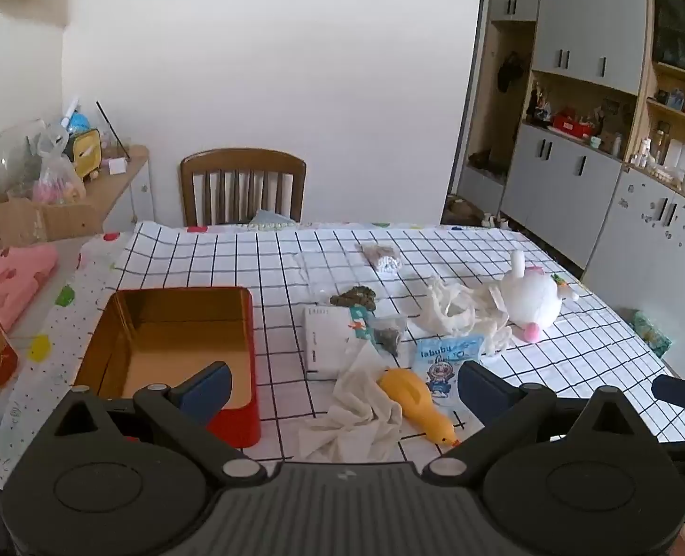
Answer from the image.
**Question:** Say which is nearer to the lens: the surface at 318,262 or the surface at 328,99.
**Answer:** surface at 318,262

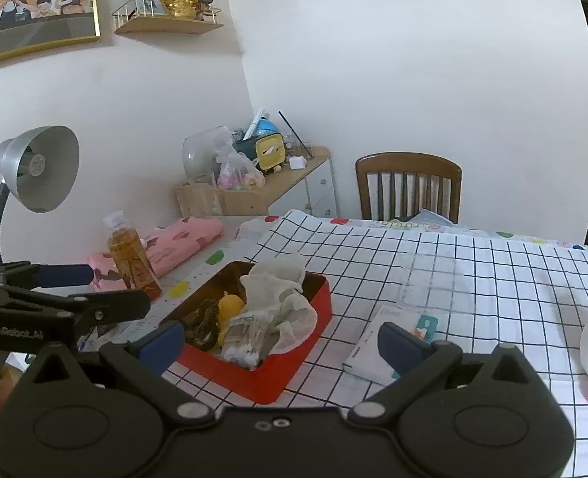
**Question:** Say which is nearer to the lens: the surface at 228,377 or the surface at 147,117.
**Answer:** surface at 228,377

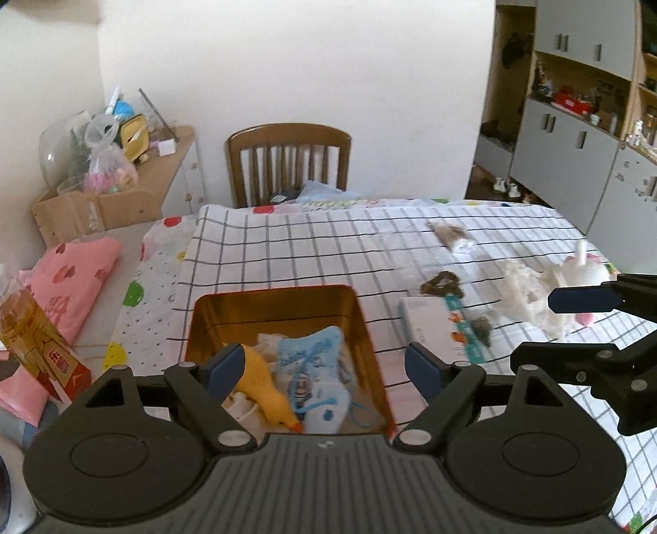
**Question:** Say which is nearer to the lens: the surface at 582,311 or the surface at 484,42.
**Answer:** surface at 582,311

